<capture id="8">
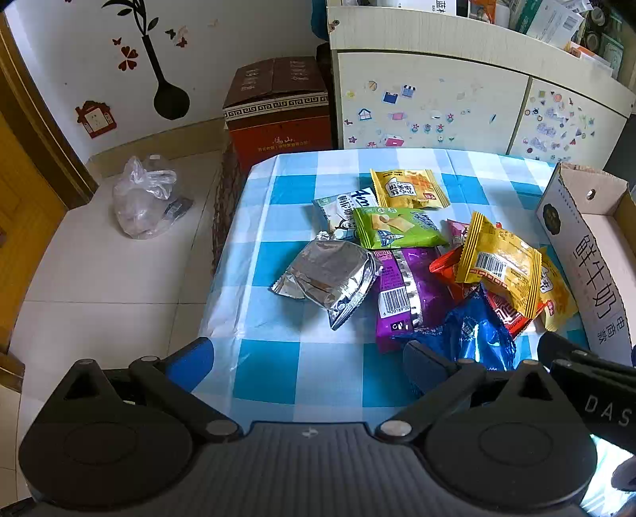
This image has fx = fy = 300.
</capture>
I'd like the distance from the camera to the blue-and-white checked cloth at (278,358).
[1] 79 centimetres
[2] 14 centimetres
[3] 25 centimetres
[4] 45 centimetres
[3]
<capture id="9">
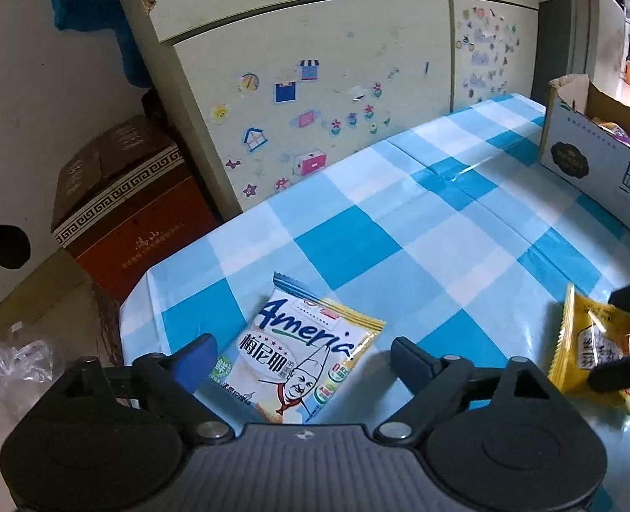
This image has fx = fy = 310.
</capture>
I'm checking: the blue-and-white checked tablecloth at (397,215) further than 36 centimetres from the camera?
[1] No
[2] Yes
[1]
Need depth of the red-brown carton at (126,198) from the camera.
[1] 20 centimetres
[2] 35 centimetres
[2]
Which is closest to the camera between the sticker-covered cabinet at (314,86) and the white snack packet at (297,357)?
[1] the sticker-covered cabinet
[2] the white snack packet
[2]
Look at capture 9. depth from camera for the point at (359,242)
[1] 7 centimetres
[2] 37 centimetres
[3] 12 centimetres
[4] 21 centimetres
[4]
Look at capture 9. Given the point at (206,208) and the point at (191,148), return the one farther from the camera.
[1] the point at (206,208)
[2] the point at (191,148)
[1]
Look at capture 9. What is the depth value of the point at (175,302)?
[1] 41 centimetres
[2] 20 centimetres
[2]
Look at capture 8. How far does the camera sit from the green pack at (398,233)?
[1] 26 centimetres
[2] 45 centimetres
[1]
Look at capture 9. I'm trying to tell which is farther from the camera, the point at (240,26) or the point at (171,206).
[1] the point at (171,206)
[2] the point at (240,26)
[1]
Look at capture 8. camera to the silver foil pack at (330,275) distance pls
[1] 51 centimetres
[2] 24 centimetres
[2]
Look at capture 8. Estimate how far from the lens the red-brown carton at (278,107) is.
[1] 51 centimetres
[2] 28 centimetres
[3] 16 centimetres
[1]
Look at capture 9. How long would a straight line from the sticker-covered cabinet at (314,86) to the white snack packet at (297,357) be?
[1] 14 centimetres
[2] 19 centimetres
[2]
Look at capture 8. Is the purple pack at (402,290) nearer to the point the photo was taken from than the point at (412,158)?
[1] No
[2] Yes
[2]
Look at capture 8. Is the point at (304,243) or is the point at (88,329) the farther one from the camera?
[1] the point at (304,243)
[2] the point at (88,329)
[2]
